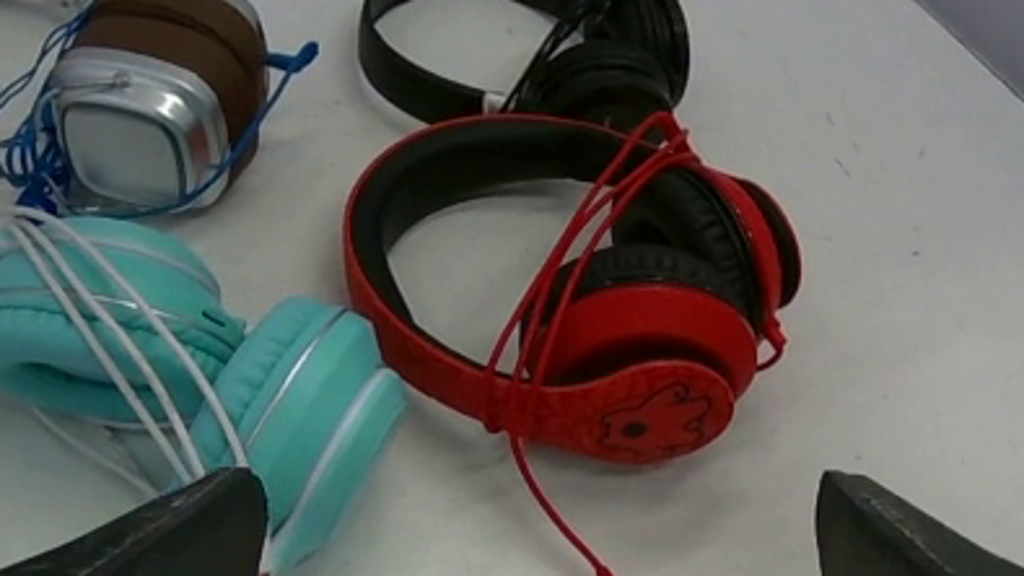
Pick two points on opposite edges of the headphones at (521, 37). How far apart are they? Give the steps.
Actual size ≈ 16.2 cm
Edge pixels: (358, 33), (687, 43)
Apparent size = √((687 − 358)² + (43 − 33)²) = 329 px
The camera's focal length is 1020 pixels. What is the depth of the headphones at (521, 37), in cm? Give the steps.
Distance = focal length × actual size / apparent size = 1020 × 16.2 / 329 = 50.2 cm
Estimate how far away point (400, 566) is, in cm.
36.8
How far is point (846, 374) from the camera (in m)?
0.482
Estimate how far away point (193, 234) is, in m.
0.432
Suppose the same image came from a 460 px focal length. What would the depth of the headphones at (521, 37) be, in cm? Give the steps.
Distance = focal length × actual size / apparent size = 460 × 16.2 / 329 = 22.7 cm
